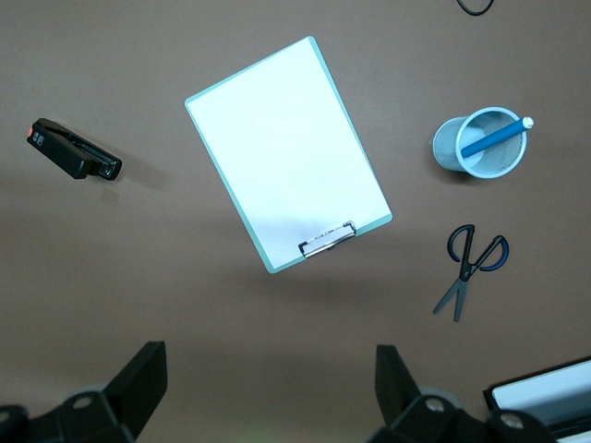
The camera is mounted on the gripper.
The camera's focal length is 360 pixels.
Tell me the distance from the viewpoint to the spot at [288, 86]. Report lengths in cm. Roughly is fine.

54 cm

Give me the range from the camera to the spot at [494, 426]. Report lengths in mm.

95 mm

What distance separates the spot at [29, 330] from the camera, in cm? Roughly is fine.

64 cm

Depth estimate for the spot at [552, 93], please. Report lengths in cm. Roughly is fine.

53 cm

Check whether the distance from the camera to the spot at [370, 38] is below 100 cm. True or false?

true

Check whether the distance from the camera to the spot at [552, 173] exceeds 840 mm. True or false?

false

